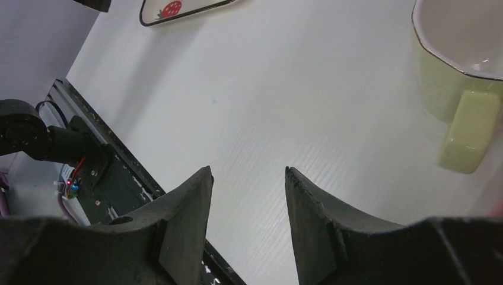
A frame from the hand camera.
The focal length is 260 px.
The correct sideways move for the gripper to line up with the yellow-green china mug at [458, 25] is to the right.
Moving the strawberry-printed tray at [159, 11] over to the yellow-green china mug at [458, 25] requires a horizontal shift in the frame to the right.
toward the yellow-green china mug at [458, 25], the camera-relative depth direction for the strawberry-printed tray at [159, 11]: closer
